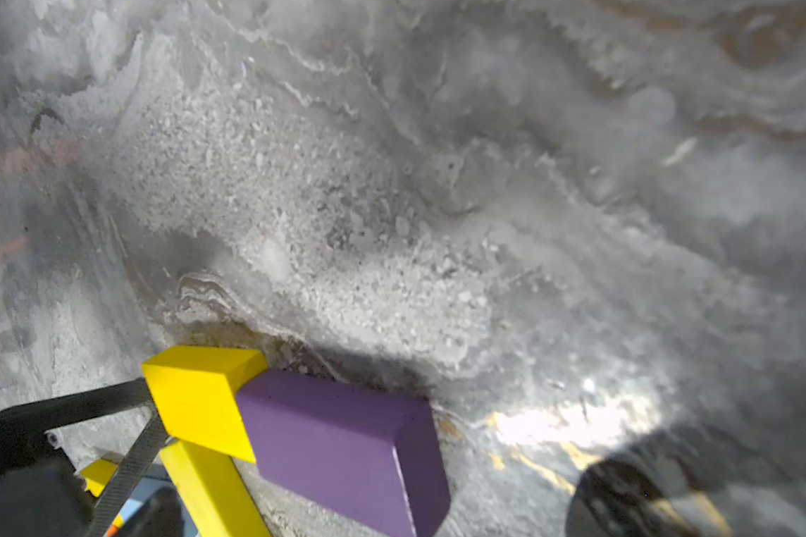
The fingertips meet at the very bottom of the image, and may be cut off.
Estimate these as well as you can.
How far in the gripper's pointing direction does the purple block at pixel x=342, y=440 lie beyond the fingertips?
2.1 centimetres

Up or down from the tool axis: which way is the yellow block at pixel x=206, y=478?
down

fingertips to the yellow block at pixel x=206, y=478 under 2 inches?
no

